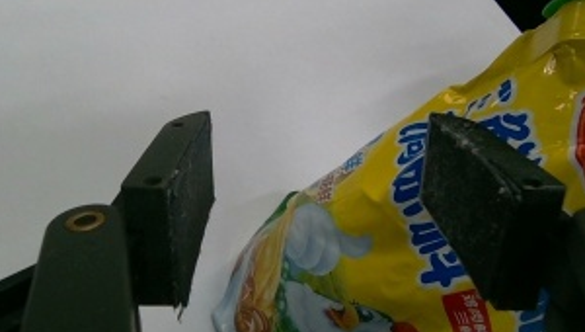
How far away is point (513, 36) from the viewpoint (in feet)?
1.767

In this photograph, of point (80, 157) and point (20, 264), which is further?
point (80, 157)

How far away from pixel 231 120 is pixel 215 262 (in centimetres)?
8.9

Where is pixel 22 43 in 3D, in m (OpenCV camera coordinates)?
(-0.143, -0.064, 0.214)

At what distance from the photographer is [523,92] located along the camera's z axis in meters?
0.124

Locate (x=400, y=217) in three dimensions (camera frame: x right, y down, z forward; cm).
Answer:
(3.5, 1.7, 14.0)

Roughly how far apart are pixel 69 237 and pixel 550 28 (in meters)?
0.139

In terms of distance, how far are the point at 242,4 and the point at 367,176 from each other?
0.214 m

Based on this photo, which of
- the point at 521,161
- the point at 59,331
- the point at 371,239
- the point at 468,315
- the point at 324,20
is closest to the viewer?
the point at 59,331

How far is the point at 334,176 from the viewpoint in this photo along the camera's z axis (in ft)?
0.562

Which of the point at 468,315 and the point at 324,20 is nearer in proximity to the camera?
the point at 468,315

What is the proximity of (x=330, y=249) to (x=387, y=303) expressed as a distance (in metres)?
0.027

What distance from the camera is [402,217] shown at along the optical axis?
5.51 inches

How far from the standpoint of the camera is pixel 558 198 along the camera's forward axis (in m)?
0.072

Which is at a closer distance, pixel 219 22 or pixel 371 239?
pixel 371 239

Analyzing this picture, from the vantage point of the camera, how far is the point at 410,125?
160 mm

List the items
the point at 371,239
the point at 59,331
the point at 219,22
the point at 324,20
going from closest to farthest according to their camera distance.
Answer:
the point at 59,331
the point at 371,239
the point at 219,22
the point at 324,20

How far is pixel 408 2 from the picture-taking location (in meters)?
0.443

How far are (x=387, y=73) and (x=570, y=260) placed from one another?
31.9cm

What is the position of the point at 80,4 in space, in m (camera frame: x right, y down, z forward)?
(-0.127, -0.096, 0.242)

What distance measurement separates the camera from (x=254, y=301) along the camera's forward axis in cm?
18.1

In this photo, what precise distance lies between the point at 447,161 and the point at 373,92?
0.858ft

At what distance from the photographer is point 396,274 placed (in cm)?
13.8
